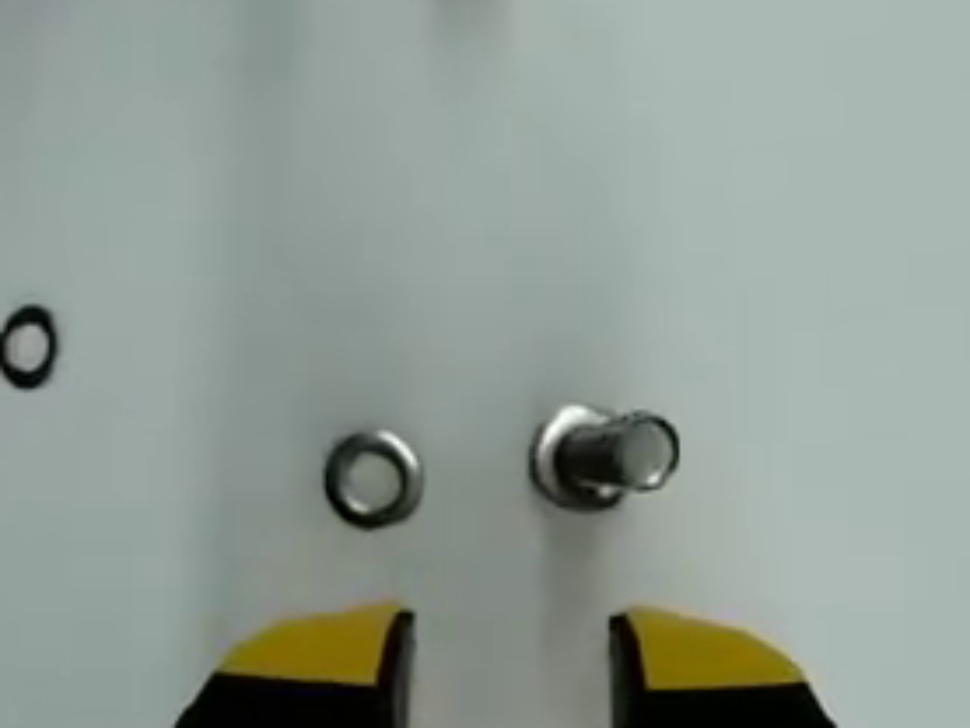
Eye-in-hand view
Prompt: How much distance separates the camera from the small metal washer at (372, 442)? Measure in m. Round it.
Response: I'd say 0.14 m.

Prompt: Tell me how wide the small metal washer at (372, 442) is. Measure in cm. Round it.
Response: Somewhere near 2 cm.

